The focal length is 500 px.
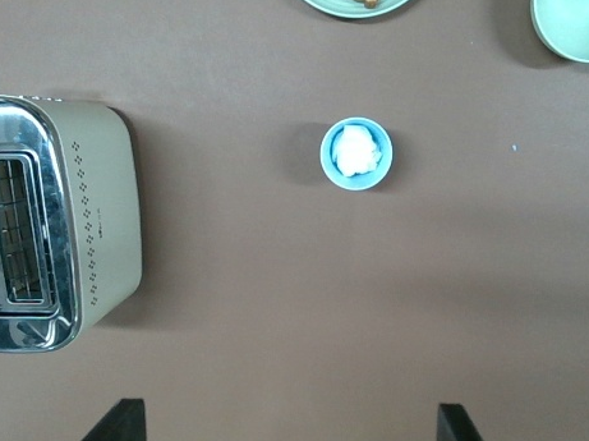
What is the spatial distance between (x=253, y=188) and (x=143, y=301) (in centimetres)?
21.7

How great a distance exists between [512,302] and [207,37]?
1.660 ft

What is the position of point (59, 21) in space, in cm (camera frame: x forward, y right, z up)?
(61.8, -28.1, 23.8)

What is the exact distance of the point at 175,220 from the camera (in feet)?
2.14

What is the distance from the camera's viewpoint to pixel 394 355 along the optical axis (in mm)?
656

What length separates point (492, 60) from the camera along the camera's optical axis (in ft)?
1.89

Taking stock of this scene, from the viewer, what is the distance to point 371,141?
574mm

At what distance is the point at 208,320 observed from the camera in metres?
0.67

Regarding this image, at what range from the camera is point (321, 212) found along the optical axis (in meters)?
0.63

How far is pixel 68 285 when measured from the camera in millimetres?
491

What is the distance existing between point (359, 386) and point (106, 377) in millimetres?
357

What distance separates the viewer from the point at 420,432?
0.67m

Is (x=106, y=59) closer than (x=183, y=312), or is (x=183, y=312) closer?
(x=106, y=59)

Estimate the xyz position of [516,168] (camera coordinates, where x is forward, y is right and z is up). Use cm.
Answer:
(59.5, 27.3, 6.4)

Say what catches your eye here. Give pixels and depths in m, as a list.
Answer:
- paler grey-blue cup [357, 154]: 0.575 m

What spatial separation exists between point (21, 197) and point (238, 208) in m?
0.24

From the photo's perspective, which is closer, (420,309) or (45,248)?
(45,248)
